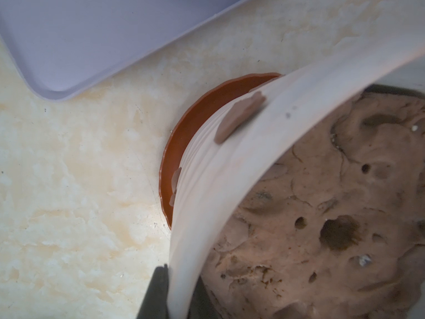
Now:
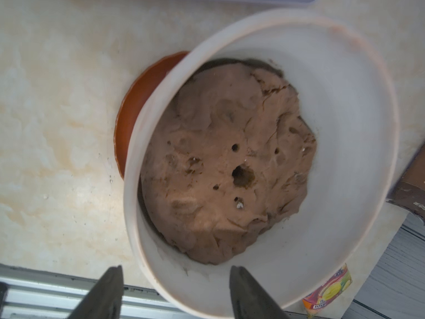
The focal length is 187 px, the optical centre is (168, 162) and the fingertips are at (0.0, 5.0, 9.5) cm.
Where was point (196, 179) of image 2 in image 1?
[280, 288]
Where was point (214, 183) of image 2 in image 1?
[305, 277]
